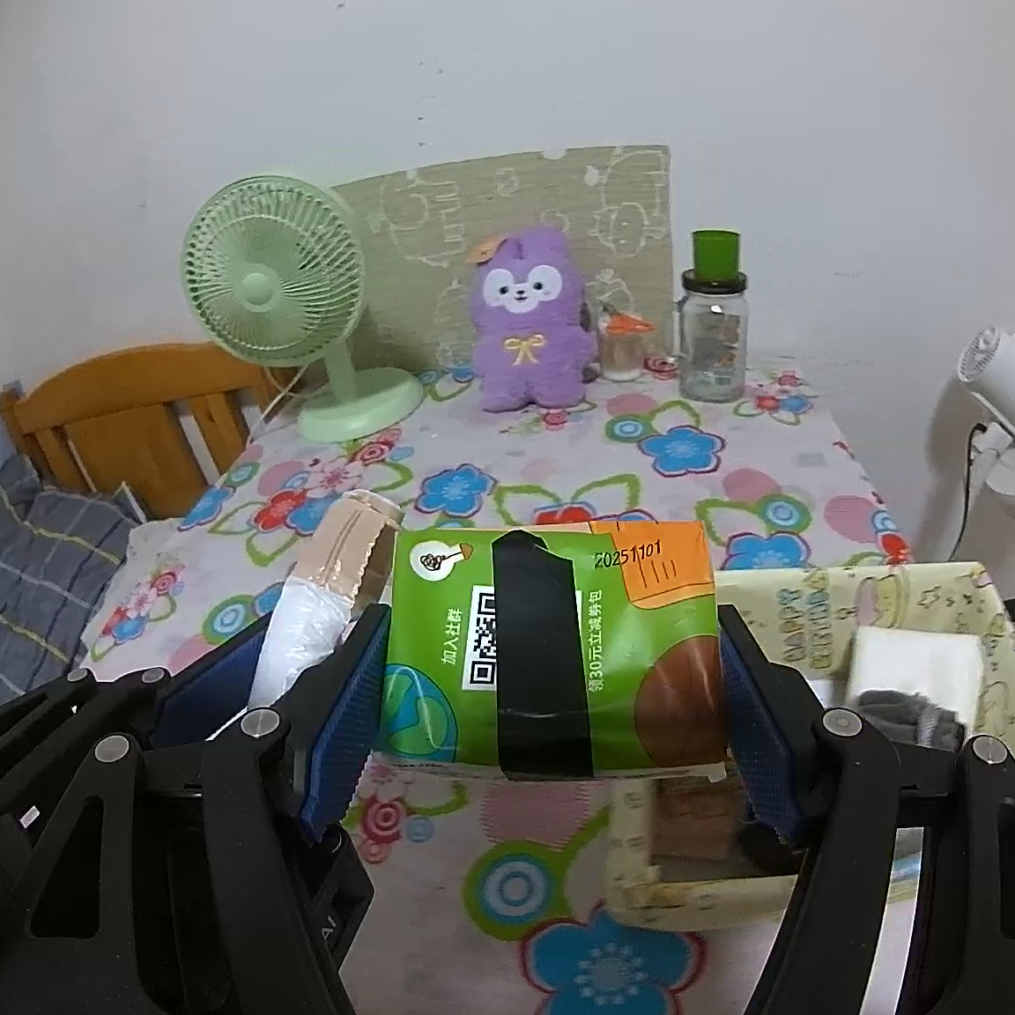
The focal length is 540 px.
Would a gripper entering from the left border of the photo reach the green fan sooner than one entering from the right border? Yes
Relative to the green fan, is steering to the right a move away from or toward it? Away from
